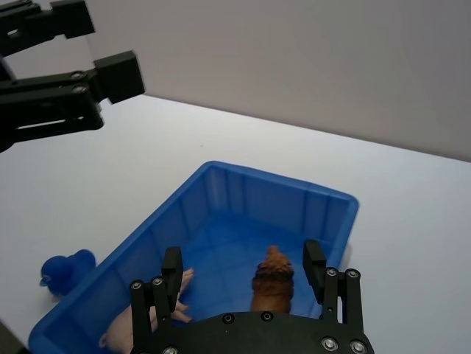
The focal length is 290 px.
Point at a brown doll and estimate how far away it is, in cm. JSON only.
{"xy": [273, 276], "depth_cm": 22.6}
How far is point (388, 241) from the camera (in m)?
0.32
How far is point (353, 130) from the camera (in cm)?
49.3
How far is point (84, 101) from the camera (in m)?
0.12
